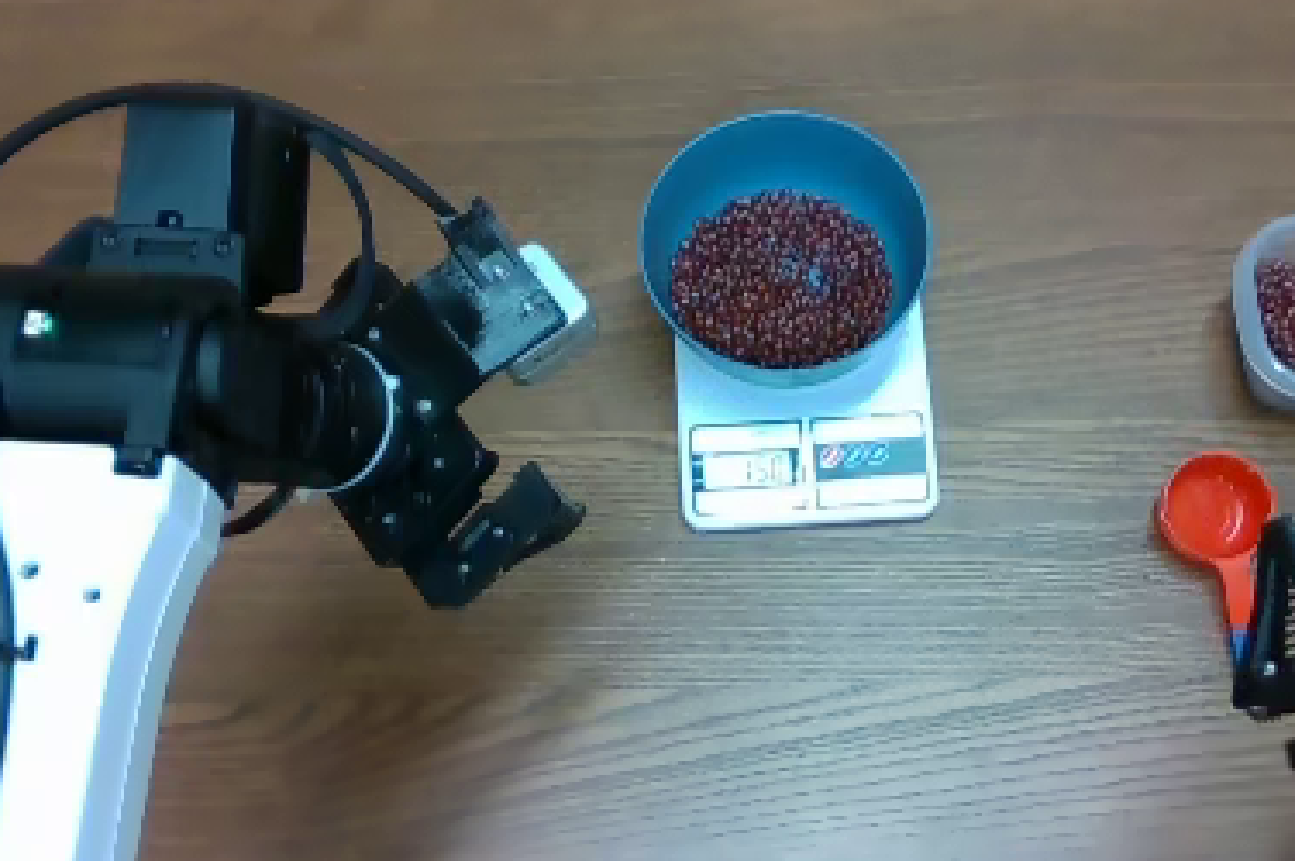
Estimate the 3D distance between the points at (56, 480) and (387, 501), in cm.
18.6
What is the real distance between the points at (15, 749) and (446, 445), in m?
0.22
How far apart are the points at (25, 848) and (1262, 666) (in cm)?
47.5
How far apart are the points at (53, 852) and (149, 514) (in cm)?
9.1
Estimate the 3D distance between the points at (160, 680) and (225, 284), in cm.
11.8
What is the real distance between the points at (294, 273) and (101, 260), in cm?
6.4
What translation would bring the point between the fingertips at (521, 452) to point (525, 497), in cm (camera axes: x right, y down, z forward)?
1.5, 1.8, -9.2
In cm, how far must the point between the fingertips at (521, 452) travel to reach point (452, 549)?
9.6
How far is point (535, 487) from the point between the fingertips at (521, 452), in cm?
9.7
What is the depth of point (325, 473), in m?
0.57
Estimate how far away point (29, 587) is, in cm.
42.0
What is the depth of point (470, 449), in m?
0.59
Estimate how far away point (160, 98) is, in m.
0.51
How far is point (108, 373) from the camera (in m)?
0.44
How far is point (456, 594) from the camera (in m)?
0.61
